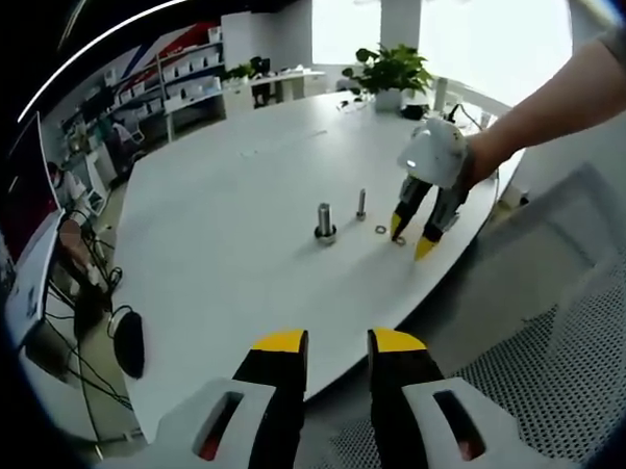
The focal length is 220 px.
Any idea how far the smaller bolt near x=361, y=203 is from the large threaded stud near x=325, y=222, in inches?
roughly 3.3 inches
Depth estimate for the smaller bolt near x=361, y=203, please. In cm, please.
roughly 37.3 centimeters
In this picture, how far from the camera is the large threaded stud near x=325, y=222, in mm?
roughly 335 millimeters
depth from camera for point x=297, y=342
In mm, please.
roughly 93 millimeters
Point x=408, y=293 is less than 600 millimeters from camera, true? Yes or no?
yes
